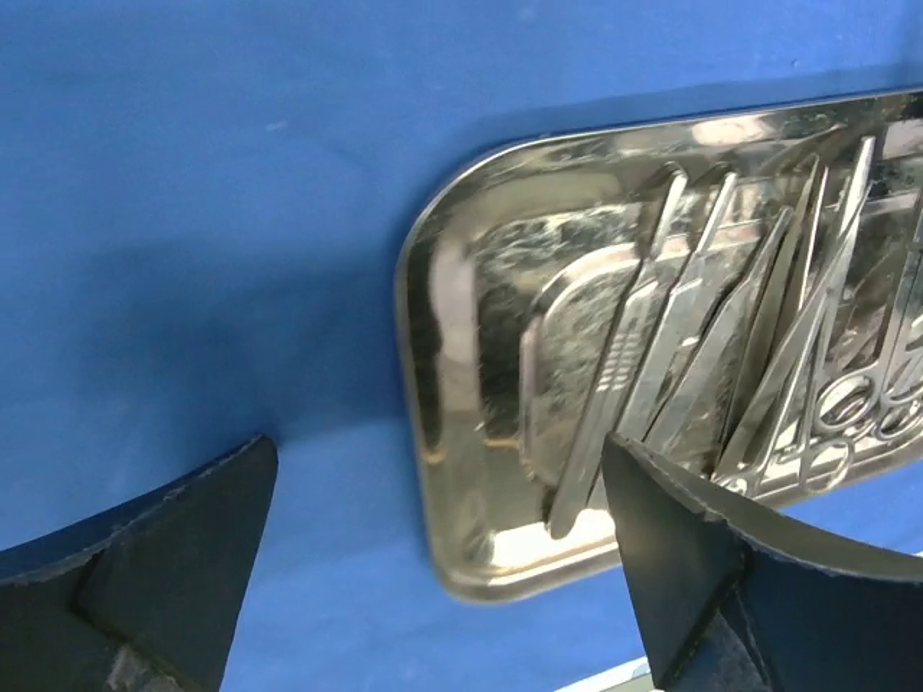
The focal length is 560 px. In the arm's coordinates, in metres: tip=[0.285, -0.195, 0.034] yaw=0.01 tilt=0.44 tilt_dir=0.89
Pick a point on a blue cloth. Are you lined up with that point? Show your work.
Blue cloth: at (219, 166)
Going straight down, the gripper lands at: (426, 411)
Offset right in the picture ≈ -0.042 m
Offset up in the picture ≈ 0.070 m
Picture right, in the arm's axes = (cos(yaw), sin(yaw)) = (cos(0.01), sin(0.01)) = (1.000, 0.010)
Picture up, in the arm's axes = (-sin(yaw), cos(yaw)) = (-0.010, 1.000)
Move = offset right × picture right + offset up × picture up = -0.042 × (1.000, 0.010) + 0.070 × (-0.010, 1.000) = (-0.043, 0.070) m
Goal = tip + move = (0.285, -0.195) + (-0.043, 0.070) = (0.242, -0.125) m
Distance to move = √((-0.043)² + 0.070²) = 0.082 m
Lined up (within 0.02 m)? 0.082 ≥ 0.02, so no
